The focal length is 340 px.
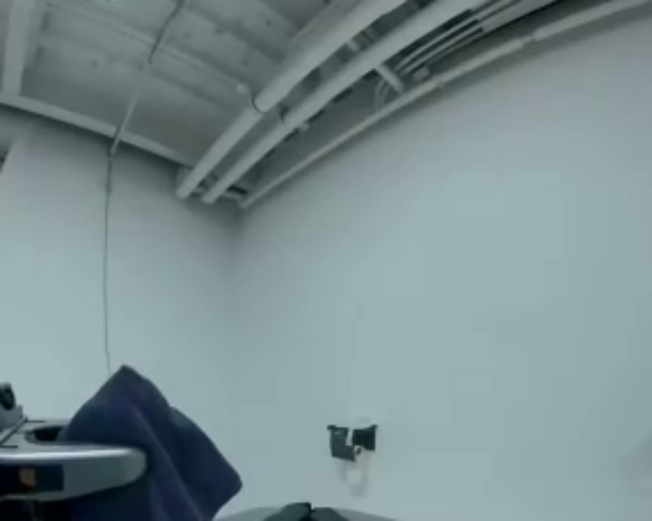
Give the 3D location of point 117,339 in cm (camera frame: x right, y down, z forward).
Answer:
(-110.2, 37.8, 162.3)

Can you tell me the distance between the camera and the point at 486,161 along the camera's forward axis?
123.1 centimetres

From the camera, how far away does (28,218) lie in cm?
148.3

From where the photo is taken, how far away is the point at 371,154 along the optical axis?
1676mm

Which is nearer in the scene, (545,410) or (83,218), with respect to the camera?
(545,410)

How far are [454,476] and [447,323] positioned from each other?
1.697 feet

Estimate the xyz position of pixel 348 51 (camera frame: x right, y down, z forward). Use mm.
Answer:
(108, -986, 1570)

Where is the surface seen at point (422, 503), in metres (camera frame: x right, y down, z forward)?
(0.340, 0.816, 0.969)

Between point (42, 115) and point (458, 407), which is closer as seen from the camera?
point (458, 407)

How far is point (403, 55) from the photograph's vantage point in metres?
1.432

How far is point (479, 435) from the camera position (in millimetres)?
936

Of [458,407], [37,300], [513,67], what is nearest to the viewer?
[458,407]

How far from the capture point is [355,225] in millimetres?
1610

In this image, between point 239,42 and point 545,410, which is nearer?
point 545,410

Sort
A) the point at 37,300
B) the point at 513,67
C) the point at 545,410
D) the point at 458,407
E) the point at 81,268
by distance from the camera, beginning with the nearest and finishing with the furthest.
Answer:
1. the point at 545,410
2. the point at 458,407
3. the point at 513,67
4. the point at 37,300
5. the point at 81,268

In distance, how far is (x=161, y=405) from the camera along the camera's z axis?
22.3 cm

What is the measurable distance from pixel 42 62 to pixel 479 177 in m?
2.197

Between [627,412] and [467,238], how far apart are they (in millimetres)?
742

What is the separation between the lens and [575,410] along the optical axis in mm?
777

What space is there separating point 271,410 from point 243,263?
3.220ft

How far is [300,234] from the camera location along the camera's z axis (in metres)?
1.881

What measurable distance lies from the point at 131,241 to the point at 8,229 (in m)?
0.664

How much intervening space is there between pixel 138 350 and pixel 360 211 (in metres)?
1.359
